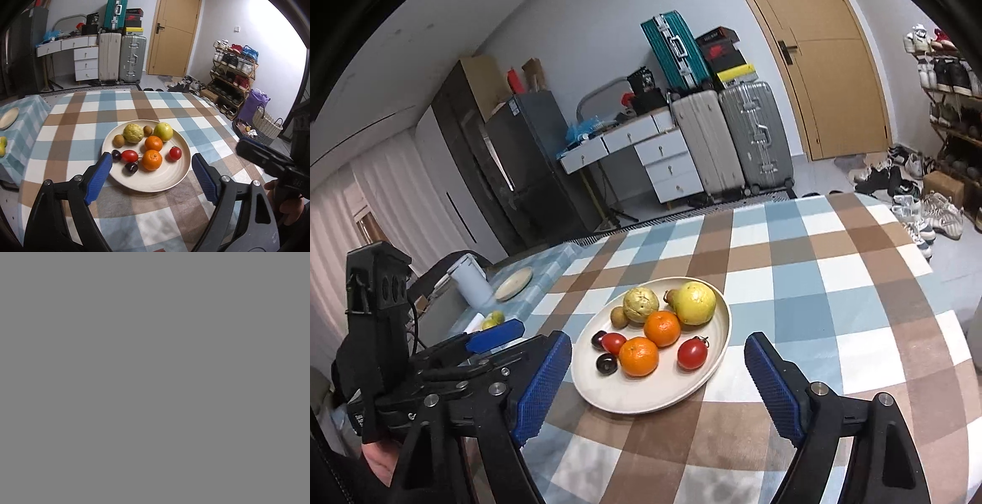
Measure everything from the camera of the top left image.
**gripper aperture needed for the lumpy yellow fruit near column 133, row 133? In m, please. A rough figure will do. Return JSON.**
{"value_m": 0.06}

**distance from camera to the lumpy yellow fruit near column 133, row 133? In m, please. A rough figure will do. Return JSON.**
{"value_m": 0.34}

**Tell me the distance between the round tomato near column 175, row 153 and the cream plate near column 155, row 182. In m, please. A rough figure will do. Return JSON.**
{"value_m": 0.10}

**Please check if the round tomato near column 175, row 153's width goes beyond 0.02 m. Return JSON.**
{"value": true}

